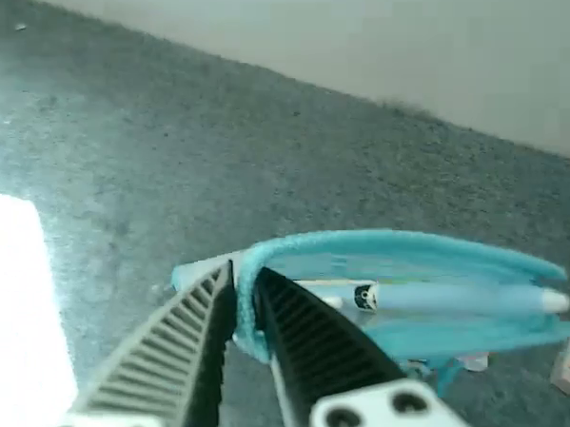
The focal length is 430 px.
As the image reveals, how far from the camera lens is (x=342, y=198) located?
1.155 feet

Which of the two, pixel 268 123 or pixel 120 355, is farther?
pixel 268 123

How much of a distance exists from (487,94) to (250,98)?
223 mm

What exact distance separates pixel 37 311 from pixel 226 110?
0.713 ft

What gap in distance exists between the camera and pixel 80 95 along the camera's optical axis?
36.8cm

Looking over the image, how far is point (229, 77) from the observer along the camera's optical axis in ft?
1.345

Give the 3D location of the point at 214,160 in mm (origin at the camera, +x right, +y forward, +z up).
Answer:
(-57, 350, 43)

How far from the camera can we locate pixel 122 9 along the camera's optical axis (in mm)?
432

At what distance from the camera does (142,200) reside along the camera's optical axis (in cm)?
31.9

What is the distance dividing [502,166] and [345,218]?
167 mm

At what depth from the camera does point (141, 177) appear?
329mm

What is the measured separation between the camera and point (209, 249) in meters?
0.307

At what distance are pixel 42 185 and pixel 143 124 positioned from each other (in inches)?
3.60

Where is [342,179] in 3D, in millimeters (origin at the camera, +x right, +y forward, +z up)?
(48, 363, 29)

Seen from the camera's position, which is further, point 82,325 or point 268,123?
point 268,123

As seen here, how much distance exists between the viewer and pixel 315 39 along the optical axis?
0.416 m

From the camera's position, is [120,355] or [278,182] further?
[278,182]

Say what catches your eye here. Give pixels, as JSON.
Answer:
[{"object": "light-blue pen", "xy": [457, 299]}]
